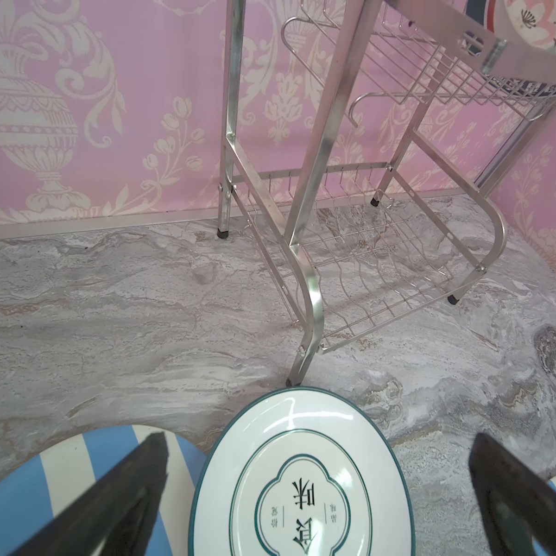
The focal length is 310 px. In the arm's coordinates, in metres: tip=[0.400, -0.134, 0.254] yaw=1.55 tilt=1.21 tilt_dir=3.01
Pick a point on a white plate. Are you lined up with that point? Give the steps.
White plate: at (301, 489)
Spot straight below the gripper: (234, 528)
Gap right in the image: about 0.059 m
Gap up in the image: about 0.028 m
Image right, in the arm's axes = (cos(yaw), sin(yaw)) = (cos(1.55), sin(1.55)) = (0.021, 1.000)
Image up, in the arm's axes = (-sin(yaw), cos(yaw)) = (-1.000, 0.021)
Move = gap right * image right + gap up * image up = 0.059 * (0.021, 1.000) + 0.028 * (-1.000, 0.021) = (-0.027, 0.060) m
Target = tip + move = (0.400, -0.134) + (-0.027, 0.060) = (0.373, -0.074) m
Length of the move = sqrt((-0.027)^2 + 0.060^2) = 0.066 m
Lined up (within 0.02 m)? 0.066 >= 0.02, so no
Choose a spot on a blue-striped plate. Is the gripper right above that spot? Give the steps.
Blue-striped plate: at (54, 477)
Spot straight below the gripper: (234, 528)
Gap right in the image: about -0.146 m
Gap up in the image: about 0.028 m
Image right, in the arm's axes = (cos(yaw), sin(yaw)) = (cos(1.55), sin(1.55)) = (0.021, 1.000)
Image up, in the arm's axes = (-sin(yaw), cos(yaw)) = (-1.000, 0.021)
Move = gap right * image right + gap up * image up = -0.146 * (0.021, 1.000) + 0.028 * (-1.000, 0.021) = (-0.031, -0.145) m
Target = tip + move = (0.400, -0.134) + (-0.031, -0.145) = (0.369, -0.279) m
Length of the move = sqrt((-0.031)^2 + (-0.145)^2) = 0.148 m
Lined up (within 0.02 m)? 0.148 >= 0.02, so no
